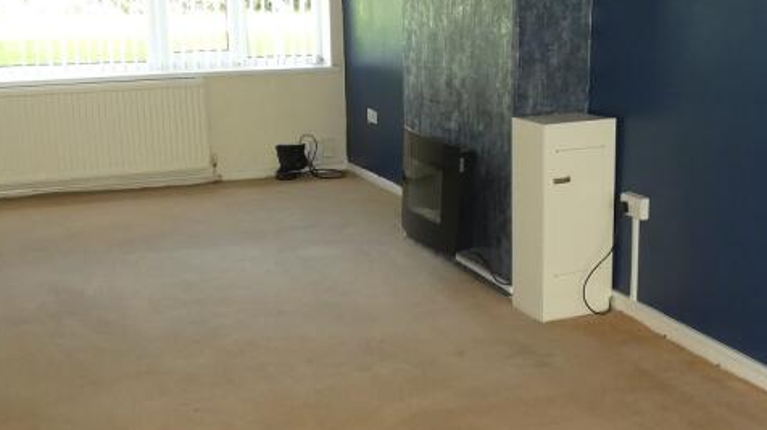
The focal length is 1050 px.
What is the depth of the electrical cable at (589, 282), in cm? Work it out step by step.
Edges: (607, 248), (604, 315)
Actual size ≈ 28.9 cm
Size in the image = √((607 − 604)² + (315 − 248)²) = 67 px
Depth = focal length × actual size ÷ size in the image = 1050 × 28.9 ÷ 67 = 452.9 cm
